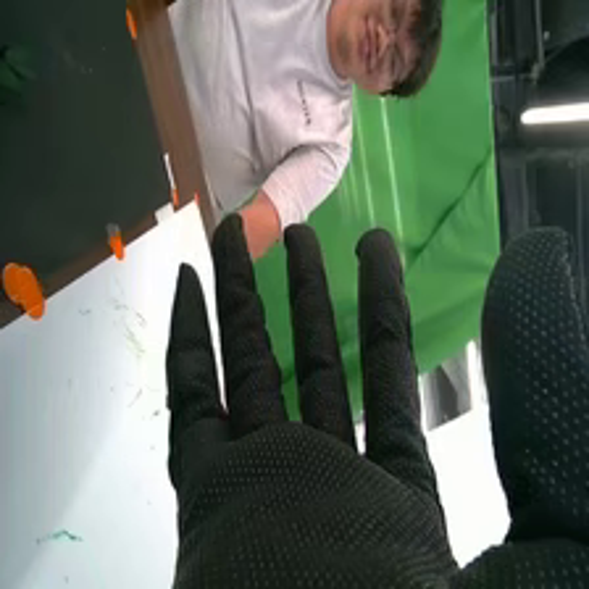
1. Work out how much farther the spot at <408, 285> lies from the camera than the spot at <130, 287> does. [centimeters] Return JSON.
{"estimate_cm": 119.5}
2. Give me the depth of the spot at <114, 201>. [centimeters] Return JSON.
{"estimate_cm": 24.3}
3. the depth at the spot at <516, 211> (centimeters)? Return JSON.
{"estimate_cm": 235.1}
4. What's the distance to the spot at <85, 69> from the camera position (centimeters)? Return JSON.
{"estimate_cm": 23.4}
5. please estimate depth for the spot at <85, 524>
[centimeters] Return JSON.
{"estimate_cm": 17.2}
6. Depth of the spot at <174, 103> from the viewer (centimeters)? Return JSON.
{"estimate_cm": 39.8}
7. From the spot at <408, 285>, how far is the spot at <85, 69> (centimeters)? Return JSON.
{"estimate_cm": 140.1}
